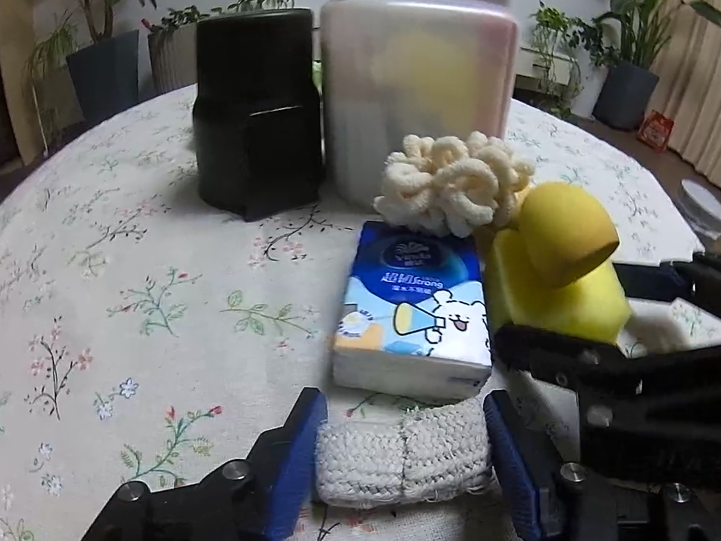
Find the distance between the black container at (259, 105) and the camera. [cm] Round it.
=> 16
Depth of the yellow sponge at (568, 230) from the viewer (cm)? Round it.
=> 12
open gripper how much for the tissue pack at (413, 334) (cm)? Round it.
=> 5
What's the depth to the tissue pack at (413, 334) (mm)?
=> 121
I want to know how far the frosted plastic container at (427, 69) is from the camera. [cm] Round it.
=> 16
